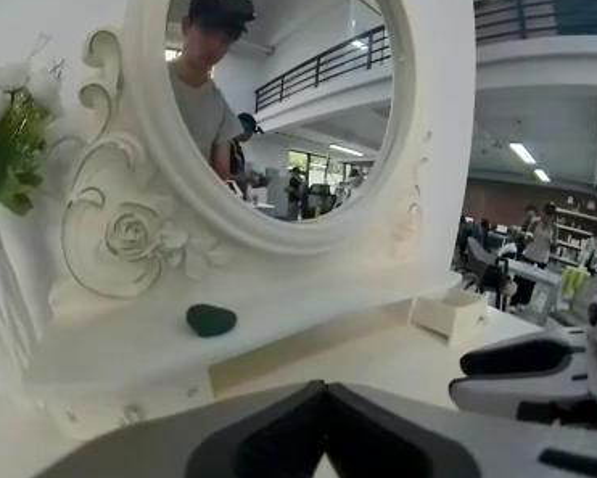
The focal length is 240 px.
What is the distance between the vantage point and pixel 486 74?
6.066ft

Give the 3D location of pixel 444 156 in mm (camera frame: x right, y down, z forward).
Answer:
(394, -234, 581)

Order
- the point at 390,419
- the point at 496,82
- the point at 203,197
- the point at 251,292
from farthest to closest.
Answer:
the point at 496,82
the point at 251,292
the point at 203,197
the point at 390,419

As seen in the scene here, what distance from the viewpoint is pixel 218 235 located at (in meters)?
0.32

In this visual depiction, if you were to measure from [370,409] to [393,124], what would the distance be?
0.55 m

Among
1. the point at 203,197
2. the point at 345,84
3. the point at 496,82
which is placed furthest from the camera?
the point at 345,84

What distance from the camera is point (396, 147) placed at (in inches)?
18.50

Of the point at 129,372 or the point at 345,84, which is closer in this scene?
the point at 129,372

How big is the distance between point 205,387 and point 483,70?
3.26 m

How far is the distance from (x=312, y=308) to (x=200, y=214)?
7.38 inches

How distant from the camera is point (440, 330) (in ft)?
1.26

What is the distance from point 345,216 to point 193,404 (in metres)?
0.36

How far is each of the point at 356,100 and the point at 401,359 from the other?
3998 millimetres

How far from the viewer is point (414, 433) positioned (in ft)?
0.17

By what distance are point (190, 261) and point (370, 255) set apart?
343mm

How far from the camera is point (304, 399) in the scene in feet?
0.26

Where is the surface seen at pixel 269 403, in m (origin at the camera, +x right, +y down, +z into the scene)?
(-0.012, 0.060, 0.078)

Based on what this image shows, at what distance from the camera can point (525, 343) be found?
0.14 metres

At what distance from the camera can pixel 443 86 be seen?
510mm

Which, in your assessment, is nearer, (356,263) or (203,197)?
(203,197)

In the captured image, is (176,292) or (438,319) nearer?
(176,292)

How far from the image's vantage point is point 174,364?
190mm

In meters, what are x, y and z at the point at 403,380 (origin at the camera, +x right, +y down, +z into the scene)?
(0.144, 0.199, 0.286)
